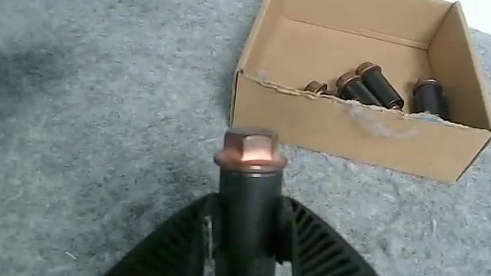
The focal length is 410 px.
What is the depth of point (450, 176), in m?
0.258
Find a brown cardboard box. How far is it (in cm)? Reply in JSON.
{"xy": [322, 24], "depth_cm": 36.6}
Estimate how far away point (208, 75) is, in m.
0.302
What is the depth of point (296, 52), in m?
0.336
